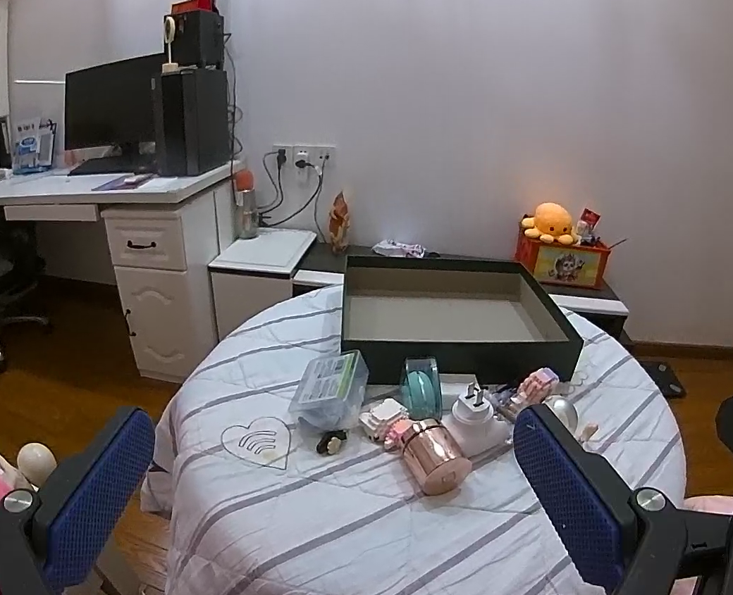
1. For this image, determine the depth of the point at column 316, row 217. [m]
1.71
2. what is distance of the point at column 419, row 180 to the camera
[m]
1.60
3. When you look at this picture and think about how far things are from the camera, which would you say is nearer, the point at column 154, row 410 or the point at column 351, row 245?
point at column 154, row 410
4. What's the distance from my viewpoint to the point at column 585, row 188 (m)?
1.54
5. How far does the camera sit from the point at column 261, row 68 (m)?
1.47
6. Estimate depth: the point at column 531, row 100. [m]
1.42
